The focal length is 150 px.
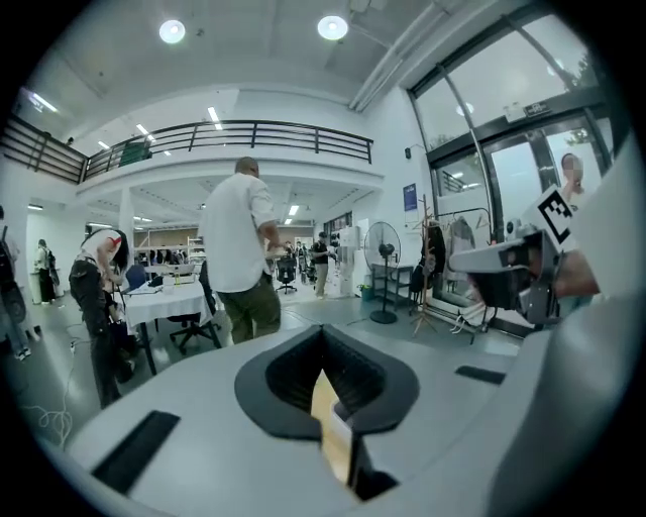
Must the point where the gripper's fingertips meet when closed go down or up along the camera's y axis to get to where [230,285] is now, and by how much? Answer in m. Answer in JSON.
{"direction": "down", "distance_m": 0.128}

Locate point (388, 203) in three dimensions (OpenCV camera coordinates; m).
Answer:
(1.403, -1.042, 2.922)

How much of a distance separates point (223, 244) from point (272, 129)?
9.665 feet

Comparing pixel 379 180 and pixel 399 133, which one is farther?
pixel 379 180

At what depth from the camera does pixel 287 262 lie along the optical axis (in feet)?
13.629

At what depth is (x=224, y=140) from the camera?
86.38 inches

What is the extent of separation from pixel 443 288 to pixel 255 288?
9.118 ft

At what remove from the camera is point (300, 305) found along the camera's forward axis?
9.100ft

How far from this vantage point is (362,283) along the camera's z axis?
3078 millimetres

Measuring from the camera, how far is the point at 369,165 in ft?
9.424

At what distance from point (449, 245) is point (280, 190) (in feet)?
12.063

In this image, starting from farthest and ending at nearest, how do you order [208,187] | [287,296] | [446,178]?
[287,296] > [208,187] > [446,178]

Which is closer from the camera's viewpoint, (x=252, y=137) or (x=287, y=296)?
(x=252, y=137)

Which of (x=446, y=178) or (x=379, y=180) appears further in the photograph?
(x=379, y=180)

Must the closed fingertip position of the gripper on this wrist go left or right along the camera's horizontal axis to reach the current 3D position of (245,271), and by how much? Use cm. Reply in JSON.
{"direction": "left", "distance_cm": 42.8}

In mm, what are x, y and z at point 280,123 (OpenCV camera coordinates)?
(-808, -2597, 2434)

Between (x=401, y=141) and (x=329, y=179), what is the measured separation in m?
1.606

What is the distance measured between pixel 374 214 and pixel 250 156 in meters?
2.816

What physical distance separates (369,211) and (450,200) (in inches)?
74.32

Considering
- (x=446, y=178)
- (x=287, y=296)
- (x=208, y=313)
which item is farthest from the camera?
(x=287, y=296)

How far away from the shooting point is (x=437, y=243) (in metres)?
1.855

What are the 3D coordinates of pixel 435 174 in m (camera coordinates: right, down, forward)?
(1.987, -1.373, 2.079)

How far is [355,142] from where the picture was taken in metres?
3.016

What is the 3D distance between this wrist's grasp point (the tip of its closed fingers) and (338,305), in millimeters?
2782

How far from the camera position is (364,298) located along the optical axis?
2.830 m

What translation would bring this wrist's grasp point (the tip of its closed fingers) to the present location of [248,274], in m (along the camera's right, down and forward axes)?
(-0.414, 0.064, 0.698)

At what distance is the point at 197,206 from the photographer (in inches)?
139.70
